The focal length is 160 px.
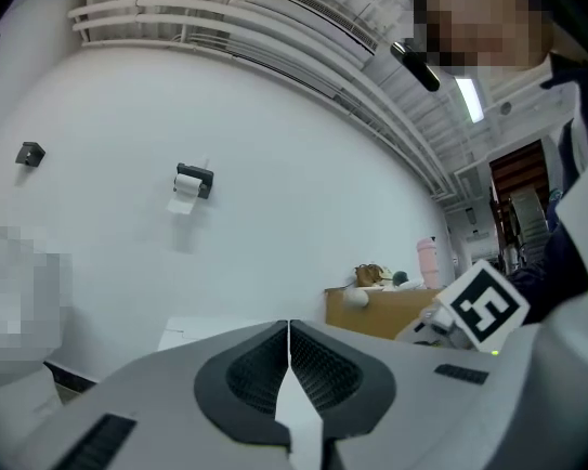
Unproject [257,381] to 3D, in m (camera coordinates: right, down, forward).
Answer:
(-0.019, 0.076, 0.065)

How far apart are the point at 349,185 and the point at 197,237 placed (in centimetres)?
116.3

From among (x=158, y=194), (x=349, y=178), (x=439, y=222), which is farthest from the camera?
(x=439, y=222)

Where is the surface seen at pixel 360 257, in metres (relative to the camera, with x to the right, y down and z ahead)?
(0.479, 0.158, 1.132)

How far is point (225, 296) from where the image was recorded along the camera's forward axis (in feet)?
2.115

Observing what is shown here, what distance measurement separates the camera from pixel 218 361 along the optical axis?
0.179 feet

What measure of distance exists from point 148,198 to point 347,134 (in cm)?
180.2

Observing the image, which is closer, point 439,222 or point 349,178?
point 349,178

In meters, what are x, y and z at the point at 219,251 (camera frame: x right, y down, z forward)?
(-0.332, 0.073, 0.683)

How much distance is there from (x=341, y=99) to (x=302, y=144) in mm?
1137

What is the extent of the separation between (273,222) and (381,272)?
0.783 meters

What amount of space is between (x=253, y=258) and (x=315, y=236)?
400mm

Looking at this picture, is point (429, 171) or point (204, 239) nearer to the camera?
point (204, 239)

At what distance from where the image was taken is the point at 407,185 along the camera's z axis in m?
2.099

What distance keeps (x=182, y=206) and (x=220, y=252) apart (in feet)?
0.855

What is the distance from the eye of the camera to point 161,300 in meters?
0.511

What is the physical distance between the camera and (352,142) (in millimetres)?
1565

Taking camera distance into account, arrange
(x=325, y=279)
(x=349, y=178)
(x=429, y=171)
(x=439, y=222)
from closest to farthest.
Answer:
(x=325, y=279)
(x=349, y=178)
(x=429, y=171)
(x=439, y=222)

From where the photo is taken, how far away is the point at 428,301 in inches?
17.03

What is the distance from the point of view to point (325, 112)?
4.939 ft

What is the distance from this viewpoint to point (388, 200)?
1598 millimetres

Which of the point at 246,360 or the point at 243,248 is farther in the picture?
the point at 243,248

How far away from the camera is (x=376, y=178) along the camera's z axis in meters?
1.594
